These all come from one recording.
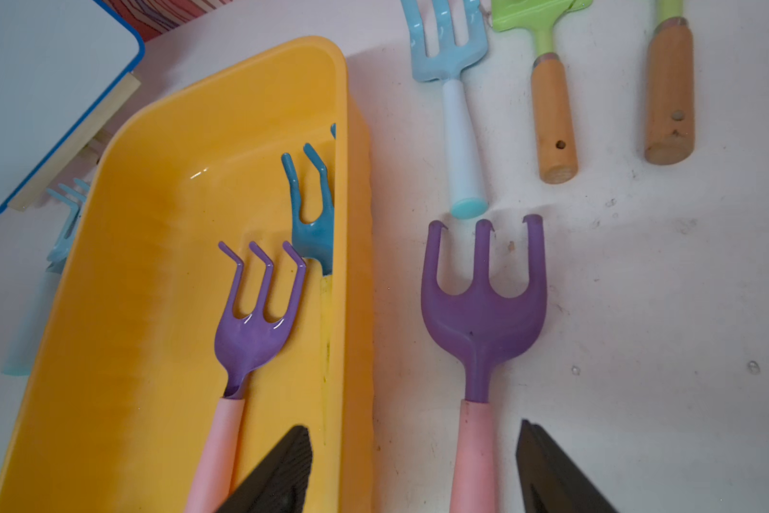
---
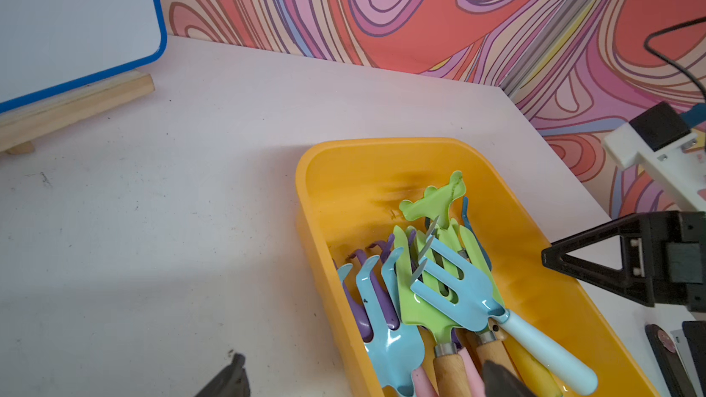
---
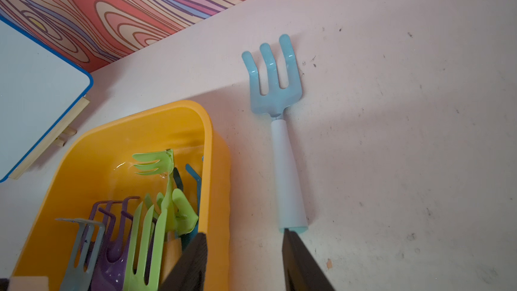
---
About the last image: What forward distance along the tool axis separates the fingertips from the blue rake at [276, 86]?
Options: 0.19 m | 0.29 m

0.19 m

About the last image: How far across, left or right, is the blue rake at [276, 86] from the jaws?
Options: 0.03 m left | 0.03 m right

0.03 m right

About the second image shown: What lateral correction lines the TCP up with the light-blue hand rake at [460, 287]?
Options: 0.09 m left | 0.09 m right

0.09 m right

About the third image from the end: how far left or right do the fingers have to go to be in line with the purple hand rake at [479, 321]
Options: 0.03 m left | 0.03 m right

0.03 m right

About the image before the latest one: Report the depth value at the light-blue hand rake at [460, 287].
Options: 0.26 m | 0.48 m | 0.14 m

0.26 m

